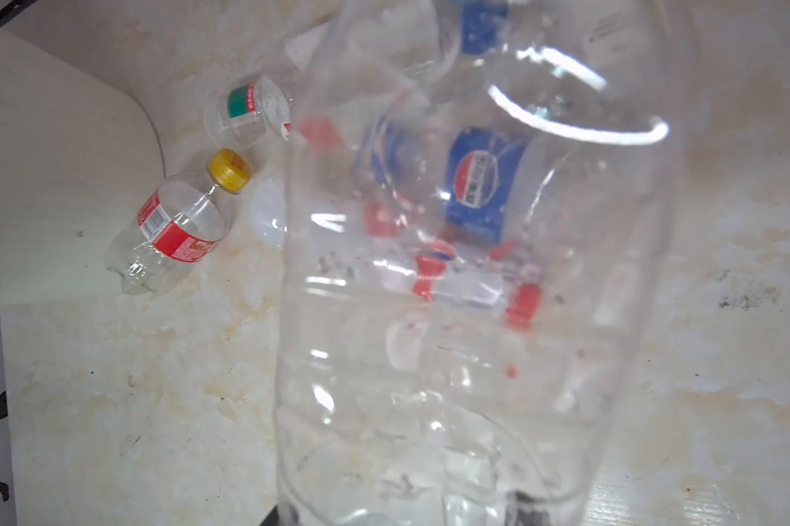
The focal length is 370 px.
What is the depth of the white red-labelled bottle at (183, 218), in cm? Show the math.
True size ≈ 15.6 cm
Edge pixels: (121, 282), (243, 159)
Apparent size = sqrt((243 - 121)^2 + (282 - 159)^2) = 173 px
Distance = focal length * true size / apparent size = 370 * 15.6 / 173 = 33.4 cm
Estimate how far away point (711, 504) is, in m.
0.218
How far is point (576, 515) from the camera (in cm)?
24.7
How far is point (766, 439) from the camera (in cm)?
20.7
